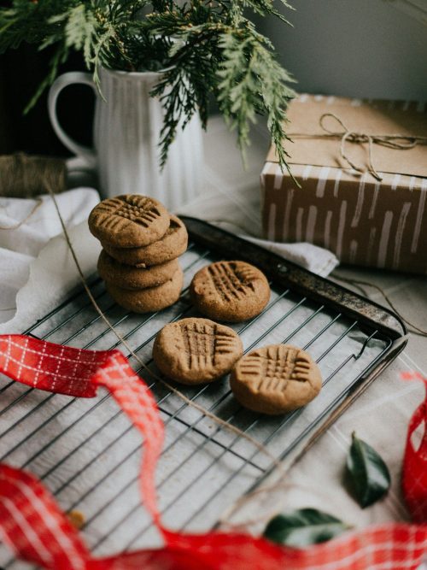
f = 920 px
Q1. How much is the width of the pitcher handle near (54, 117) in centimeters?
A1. 4.3 centimetres.

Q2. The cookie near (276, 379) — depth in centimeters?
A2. 60.4 centimetres.

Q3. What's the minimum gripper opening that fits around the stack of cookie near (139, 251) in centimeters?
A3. 6.6 centimetres.

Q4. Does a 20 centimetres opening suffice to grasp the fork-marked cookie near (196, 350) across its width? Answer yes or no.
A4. Yes.

